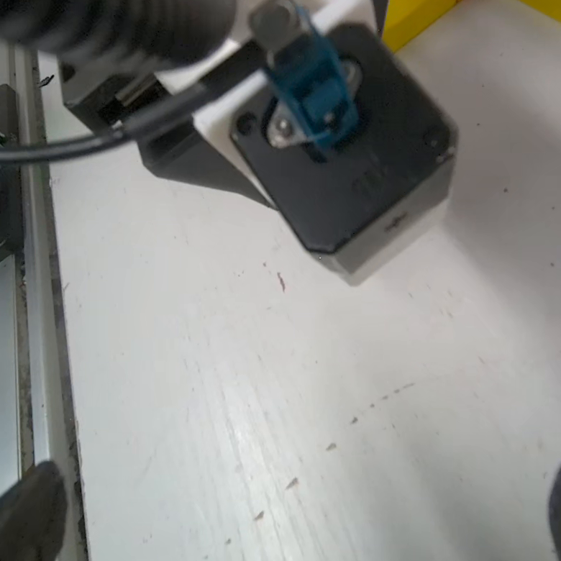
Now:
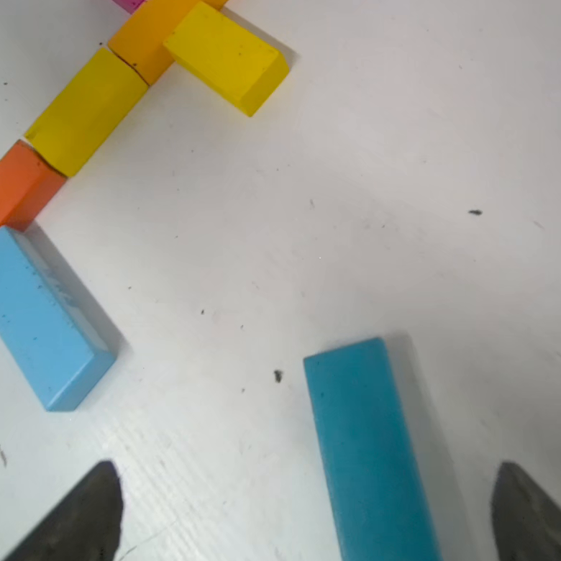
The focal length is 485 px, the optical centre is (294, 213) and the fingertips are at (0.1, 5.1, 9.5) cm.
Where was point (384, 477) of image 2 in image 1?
out of view
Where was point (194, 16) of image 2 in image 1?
out of view
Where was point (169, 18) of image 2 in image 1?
out of view
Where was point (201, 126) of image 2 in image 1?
[512, 36]
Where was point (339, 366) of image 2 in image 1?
out of view
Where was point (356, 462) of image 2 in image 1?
out of view
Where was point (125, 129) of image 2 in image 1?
[423, 40]
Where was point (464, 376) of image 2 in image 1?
out of view
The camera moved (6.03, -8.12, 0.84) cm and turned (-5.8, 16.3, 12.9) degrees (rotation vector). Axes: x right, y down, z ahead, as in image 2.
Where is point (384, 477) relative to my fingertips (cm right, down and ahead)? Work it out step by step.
Match in image 1: out of view, so can't triangulate
Estimated depth ≈ 15.5 cm
Right of the camera ≈ 2.9 cm
Down from the camera ≈ 7.9 cm
From the fingertips = (right, down, depth) - fingertips = (2.9, 7.9, 15.5) - (0.1, 5.1, 9.5) = (2.8, 2.8, 6.0) cm
Between the fingers? no
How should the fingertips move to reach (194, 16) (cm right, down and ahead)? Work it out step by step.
Match in image 1: out of view, so can't triangulate
Estimated depth ≈ 24.7 cm
Right of the camera ≈ -5.1 cm
Down from the camera ≈ -9.4 cm
From the fingertips = (right, down, depth) - fingertips = (-5.1, -9.4, 24.7) - (0.1, 5.1, 9.5) = (-5.2, -14.5, 15.2) cm
Between the fingers? no
